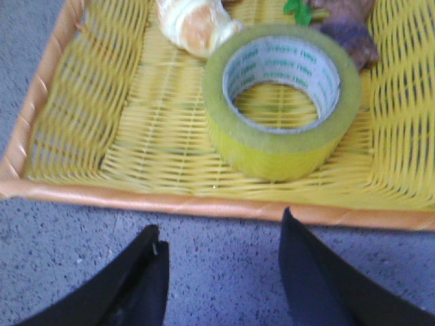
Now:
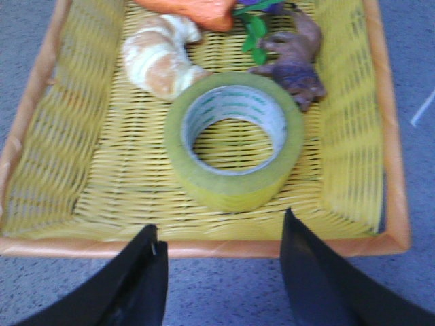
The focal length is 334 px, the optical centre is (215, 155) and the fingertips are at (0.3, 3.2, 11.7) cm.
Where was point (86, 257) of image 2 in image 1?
[115, 207]
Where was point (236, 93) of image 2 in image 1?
[283, 46]
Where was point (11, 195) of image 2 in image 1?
[35, 139]
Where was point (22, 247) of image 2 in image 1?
[47, 191]
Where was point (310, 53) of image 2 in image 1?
[363, 14]
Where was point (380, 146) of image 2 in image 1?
out of view
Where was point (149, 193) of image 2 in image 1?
[181, 155]
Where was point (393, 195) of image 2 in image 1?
out of view
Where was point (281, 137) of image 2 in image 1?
[332, 97]
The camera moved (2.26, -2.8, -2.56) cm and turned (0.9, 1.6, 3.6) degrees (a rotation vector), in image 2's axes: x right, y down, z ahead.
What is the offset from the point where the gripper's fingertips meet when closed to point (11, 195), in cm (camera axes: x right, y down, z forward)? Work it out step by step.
Match in image 1: (35, 139)
Lens distortion: small
Corrected for the turn = (35, 139) rotated by (-0.9, -1.6, -3.6) degrees = (22, 156)
Shift in y = 156 - 195 = -39 px
Pixels from centre = 156 - 155 = 1 px
Depth = (focal length × move down - pixels from centre × move ahead) / shift = (334 × (-2.8) - 1 × (-2.56)) / (-39) = (-935.2 - (-2.56)) / (-39) = -932.64 / (-39) = 23.9 cm
Right of the camera ≈ -14.4 cm
Down from the camera ≈ 2.9 cm
From the fingertips = (right, down, depth) - fingertips = (-14.4, 2.9, 23.9) - (0.3, 3.2, 11.7) = (-14.7, -0.3, 12.2) cm
Between the fingers? no
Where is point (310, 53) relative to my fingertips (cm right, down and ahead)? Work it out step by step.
Match in image 1: (363, 14)
Lens distortion: small
Corrected for the turn = (363, 14) rotated by (-0.9, -1.6, -3.6) degrees = (342, 13)
Shift in y = 13 - 53 = -40 px
Pixels from centre = 13 - 155 = -142 px
Depth = (focal length × move down - pixels from centre × move ahead) / shift = (334 × (-2.8) - (-142) × (-2.56)) / (-40) = (-935.2 - 363.52) / (-40) = -1298.72 / (-40) = 32.5 cm
Right of the camera = (x - centre x) × depth / focal length = (310 - 215) × 32.5 / 334 = 9.2 cm
Down from the camera = (y - centre y) × depth / focal length = (53 - 155) × 32.5 / 334 = -9.9 cm
From the fingertips = (right, down, depth) - fingertips = (9.2, -9.9, 32.5) - (0.3, 3.2, 11.7) = (8.9, -13.1, 20.8) cm
Between the fingers? no
